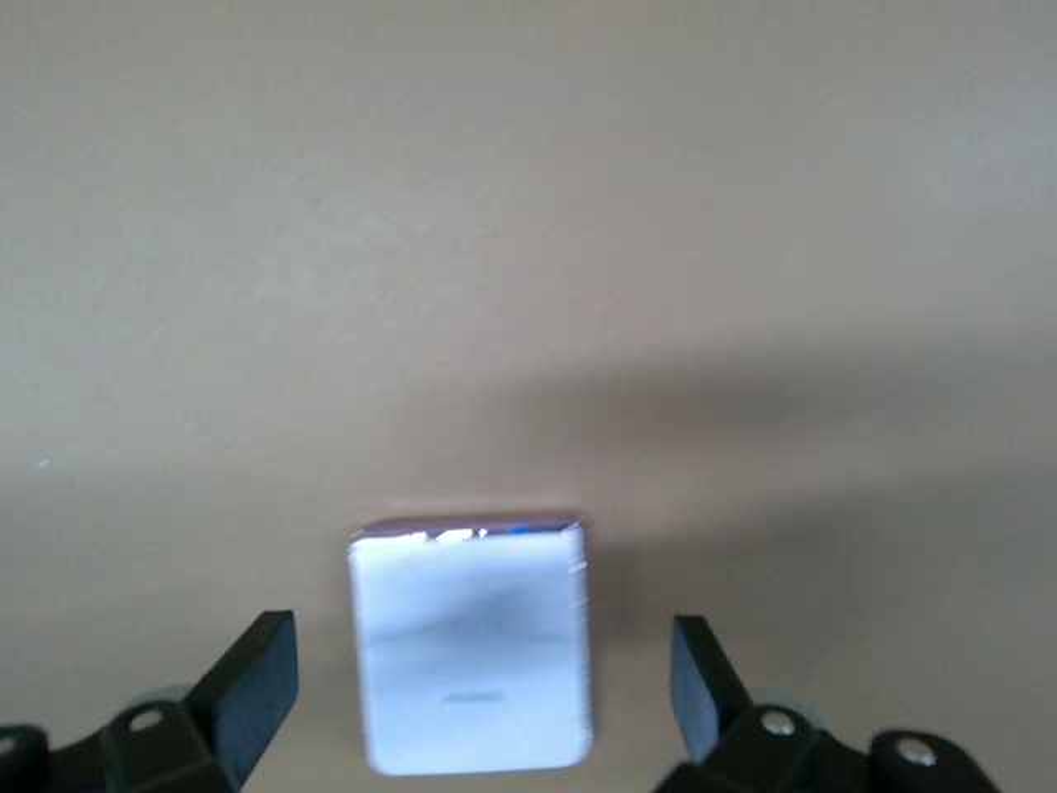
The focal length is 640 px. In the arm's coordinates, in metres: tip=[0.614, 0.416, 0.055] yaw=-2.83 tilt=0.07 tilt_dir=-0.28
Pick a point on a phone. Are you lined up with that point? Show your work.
Phone: pixel (468, 603)
Going straight down, the gripper lands at: (506, 574)
Gap right in the image ≈ -0.013 m
Gap up in the image ≈ -0.010 m
Image right, in the arm's axes = (cos(yaw), sin(yaw)) = (cos(-2.83), sin(-2.83)) = (-0.952, -0.307)
Image up, in the arm's axes = (-sin(yaw), cos(yaw)) = (0.307, -0.952)
Move = gap right · image right + gap up · image up = -0.013 · (-0.952, -0.307) + (-0.010) · (0.307, -0.952) = (0.009, 0.014) m
Target = tip + move = (0.614, 0.416) + (0.009, 0.014) = (0.623, 0.430) m
Distance to move = √(0.009² + 0.014²) = 0.017 m
Lined up (within 0.02 m)? 0.017 < 0.02, so yes
